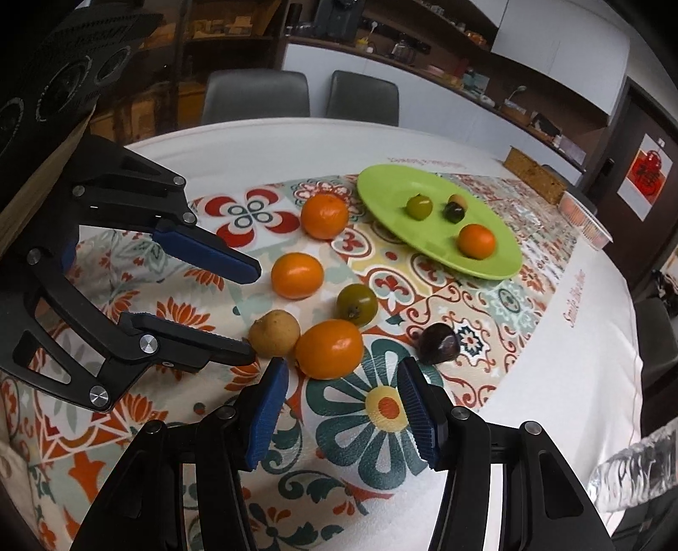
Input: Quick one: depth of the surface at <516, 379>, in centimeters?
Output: 17.0 centimeters.
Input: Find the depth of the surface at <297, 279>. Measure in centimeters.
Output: 15.8 centimeters.
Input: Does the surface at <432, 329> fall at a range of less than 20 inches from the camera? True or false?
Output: True.
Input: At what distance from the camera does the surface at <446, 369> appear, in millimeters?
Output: 164 millimeters.
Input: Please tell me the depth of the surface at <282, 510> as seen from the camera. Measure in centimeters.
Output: 9.1 centimeters.
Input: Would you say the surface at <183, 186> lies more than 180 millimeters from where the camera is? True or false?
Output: False.
